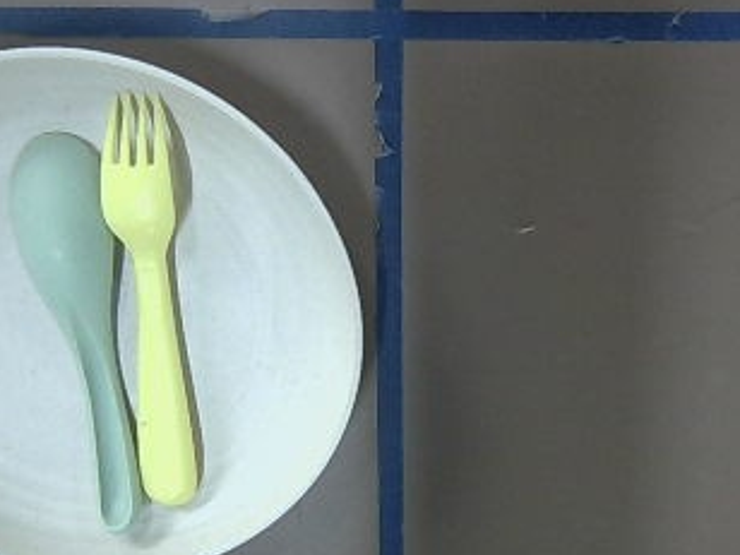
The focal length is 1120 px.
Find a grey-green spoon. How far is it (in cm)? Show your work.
Pixel: (66, 241)
Edge pixels: (43, 133), (124, 526)
Span in pixels = sqrt((124 - 43)^2 + (526 - 133)^2) = 401 px
Actual span: about 15.1 cm
Distance from the camera = focal length * actual span / span in pixels = 1120 * 15.1 / 401 = 42.2 cm
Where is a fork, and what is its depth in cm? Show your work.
Pixel: (135, 169)
Edge pixels: (130, 93), (163, 503)
Span in pixels = sqrt((163 - 130)^2 + (503 - 93)^2) = 411 px
Actual span: about 15.5 cm
Distance from the camera = focal length * actual span / span in pixels = 1120 * 15.5 / 411 = 42.2 cm
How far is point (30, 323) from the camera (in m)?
0.424
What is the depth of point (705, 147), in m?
0.410
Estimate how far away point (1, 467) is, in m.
0.436
